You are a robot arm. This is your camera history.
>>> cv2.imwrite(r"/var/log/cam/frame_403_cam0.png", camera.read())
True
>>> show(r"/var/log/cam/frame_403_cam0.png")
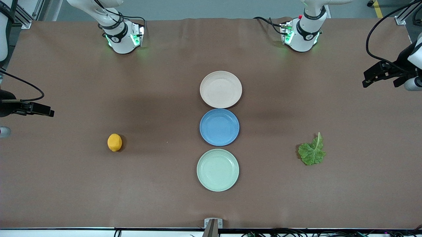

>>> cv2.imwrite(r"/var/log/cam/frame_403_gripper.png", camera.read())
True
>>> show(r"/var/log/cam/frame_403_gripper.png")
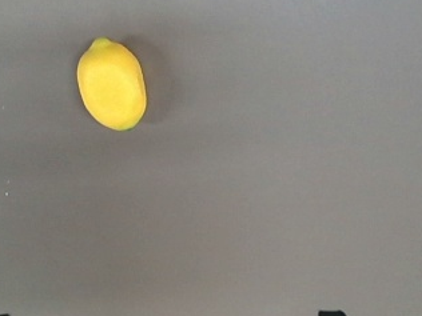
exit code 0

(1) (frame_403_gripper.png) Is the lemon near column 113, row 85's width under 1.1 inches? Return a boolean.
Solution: false
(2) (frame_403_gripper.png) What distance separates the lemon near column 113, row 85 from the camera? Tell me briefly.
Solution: Roughly 18.8 inches.
